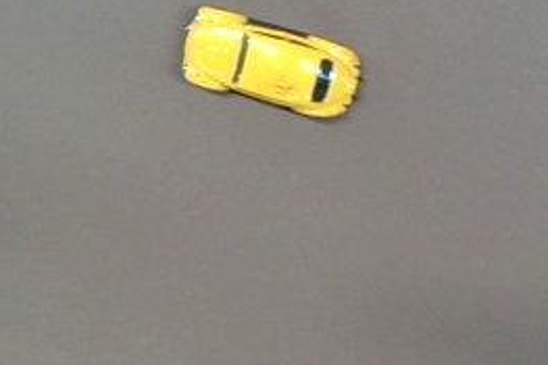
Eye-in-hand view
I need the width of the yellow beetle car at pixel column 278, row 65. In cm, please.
4.3cm

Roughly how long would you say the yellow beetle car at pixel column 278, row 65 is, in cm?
10.5cm

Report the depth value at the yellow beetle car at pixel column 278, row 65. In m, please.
0.473m

